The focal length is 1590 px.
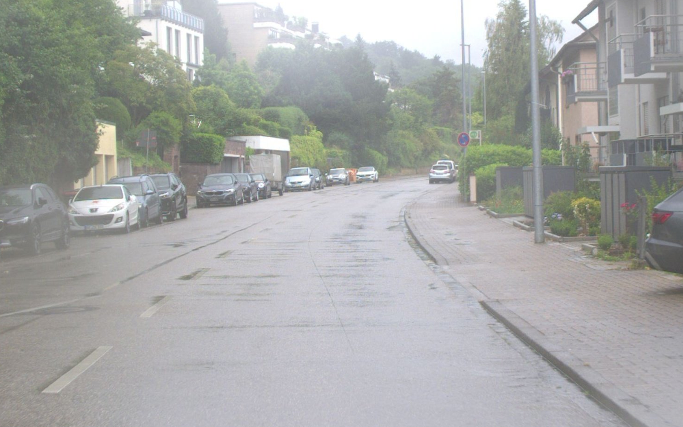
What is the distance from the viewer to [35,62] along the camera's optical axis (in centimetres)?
4849

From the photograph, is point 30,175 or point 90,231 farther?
point 30,175

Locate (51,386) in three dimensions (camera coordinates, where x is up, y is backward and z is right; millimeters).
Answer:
(-1345, -12458, -2267)

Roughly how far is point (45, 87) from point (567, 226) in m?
18.2

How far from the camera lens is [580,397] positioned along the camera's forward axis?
1173 cm

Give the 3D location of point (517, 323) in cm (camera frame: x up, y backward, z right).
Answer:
(-117, -1716, 189)

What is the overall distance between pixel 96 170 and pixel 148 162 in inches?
761

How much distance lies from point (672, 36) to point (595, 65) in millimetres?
18922

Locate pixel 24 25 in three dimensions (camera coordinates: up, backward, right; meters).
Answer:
(5.78, -49.05, -9.80)

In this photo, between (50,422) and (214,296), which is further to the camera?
(214,296)

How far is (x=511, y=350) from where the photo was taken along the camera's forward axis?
15271mm

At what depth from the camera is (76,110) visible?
173ft

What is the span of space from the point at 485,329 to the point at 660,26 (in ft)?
103

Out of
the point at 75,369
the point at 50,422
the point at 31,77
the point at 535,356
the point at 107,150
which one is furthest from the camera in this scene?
the point at 107,150

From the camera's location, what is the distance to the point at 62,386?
40.1ft

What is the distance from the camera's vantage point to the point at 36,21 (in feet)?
161

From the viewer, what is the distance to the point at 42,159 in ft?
164

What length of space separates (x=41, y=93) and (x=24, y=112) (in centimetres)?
90

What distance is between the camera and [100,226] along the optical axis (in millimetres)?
43729

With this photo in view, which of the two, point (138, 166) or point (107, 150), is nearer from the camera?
point (107, 150)

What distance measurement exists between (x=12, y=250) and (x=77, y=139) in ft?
80.3

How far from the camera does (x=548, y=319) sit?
693 inches

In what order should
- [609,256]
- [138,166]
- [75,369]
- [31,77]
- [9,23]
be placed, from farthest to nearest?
[138,166] → [31,77] → [9,23] → [609,256] → [75,369]
